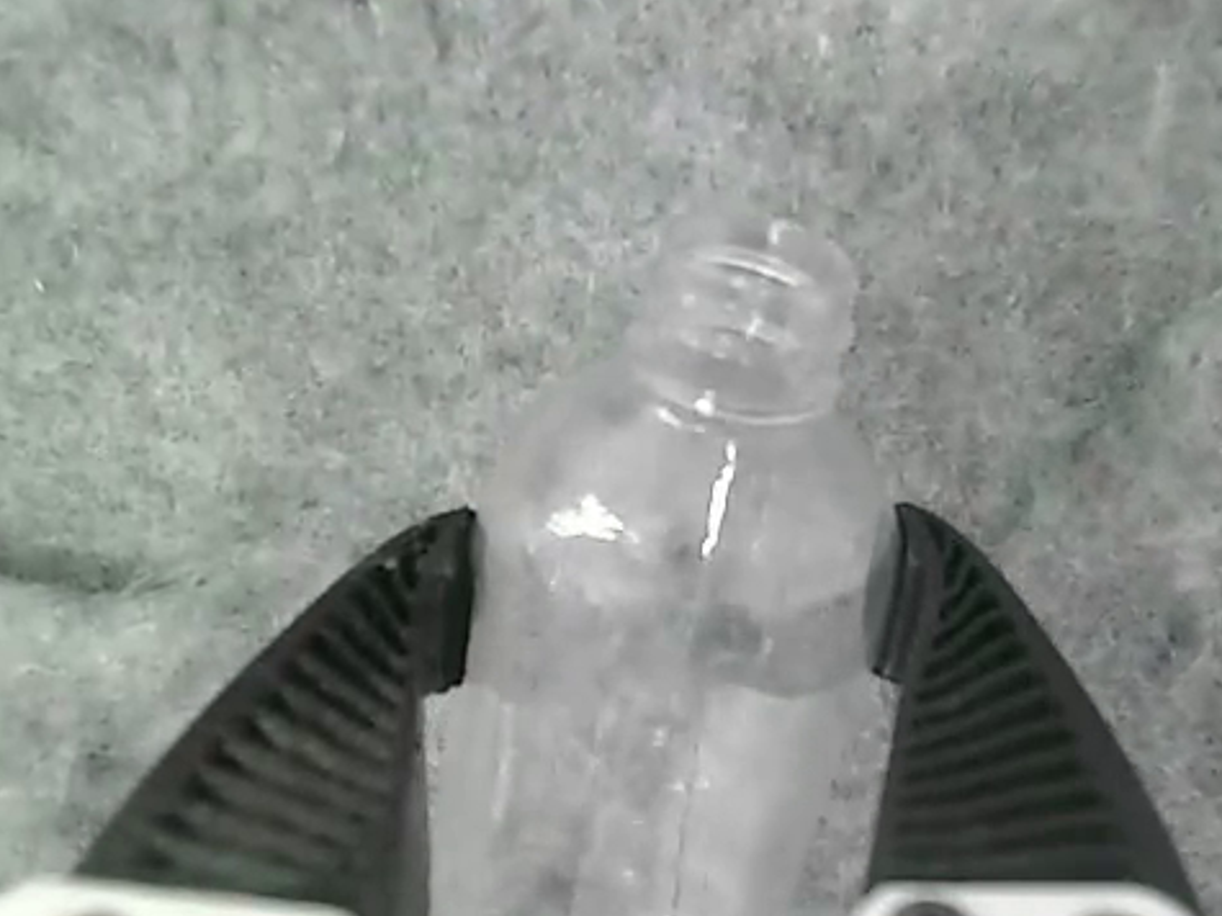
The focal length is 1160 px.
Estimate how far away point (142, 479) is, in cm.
15.9
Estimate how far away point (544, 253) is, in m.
0.16
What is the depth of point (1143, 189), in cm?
15.6
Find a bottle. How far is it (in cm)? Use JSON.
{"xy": [654, 711], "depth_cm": 13.2}
